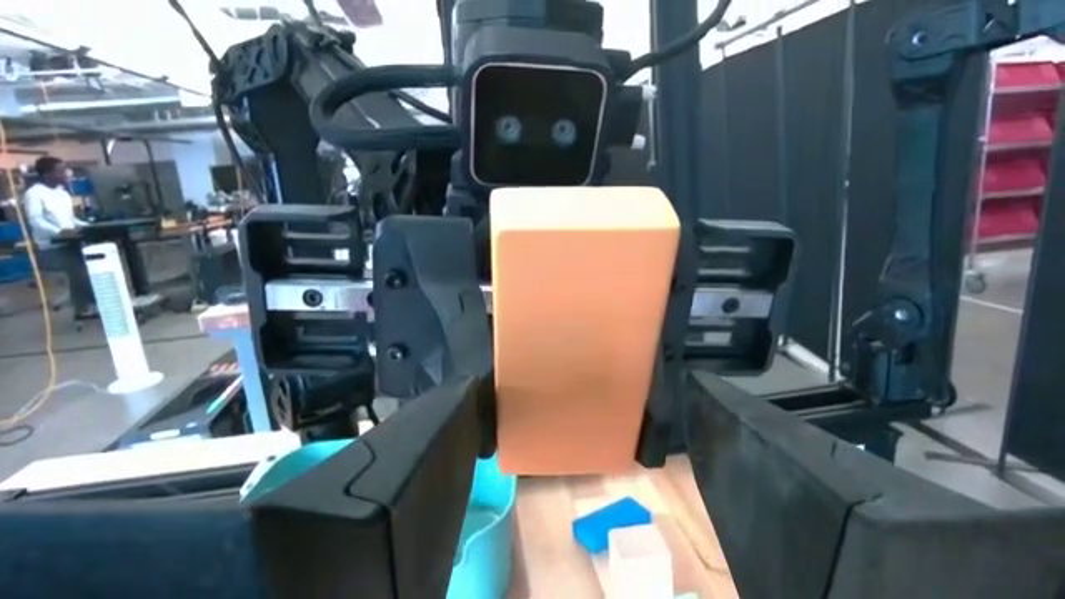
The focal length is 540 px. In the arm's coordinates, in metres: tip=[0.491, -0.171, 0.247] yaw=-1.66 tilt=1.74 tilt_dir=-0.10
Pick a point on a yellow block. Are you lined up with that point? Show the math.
Yellow block: pixel (586, 240)
Spot straight below the gripper: (587, 418)
Offset right in the picture ≈ 0.001 m
Offset up in the picture ≈ -0.018 m (measured parallel to the ground, though from here the point appears above the landing spot)
Picture right, in the arm's axes = (cos(yaw), sin(yaw)) = (cos(-1.66), sin(-1.66)) = (-0.089, -0.996)
Picture up, in the arm's axes = (-sin(yaw), cos(yaw)) = (0.996, -0.089)
Move = offset right × picture right + offset up × picture up = 0.001 × (-0.089, -0.996) + (-0.018) × (0.996, -0.089) = (-0.018, 0.001) m
Goal = tip + move = (0.491, -0.171) + (-0.018, 0.001) = (0.473, -0.170) m
Distance to move = √((-0.018)² + 0.001²) = 0.018 m
Lined up (within 0.02 m)? 0.018 < 0.02, so yes
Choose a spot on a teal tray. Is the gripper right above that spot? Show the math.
Teal tray: pixel (478, 571)
Spot straight below the gripper: (587, 418)
Offset right in the picture ≈ -0.064 m
Offset up in the picture ≈ 0.212 m (measured parallel to the ground, though from here the point appears below the landing spot)
Picture right, in the arm's axes = (cos(yaw), sin(yaw)) = (cos(-1.66), sin(-1.66)) = (-0.089, -0.996)
Picture up, in the arm's axes = (-sin(yaw), cos(yaw)) = (0.996, -0.089)
Move = offset right × picture right + offset up × picture up = -0.064 × (-0.089, -0.996) + 0.212 × (0.996, -0.089) = (0.217, 0.045) m
Goal = tip + move = (0.491, -0.171) + (0.217, 0.045) = (0.708, -0.126) m
Distance to move = √(0.217² + 0.045²) = 0.222 m
Lined up (within 0.02 m)? 0.222 ≥ 0.02, so no
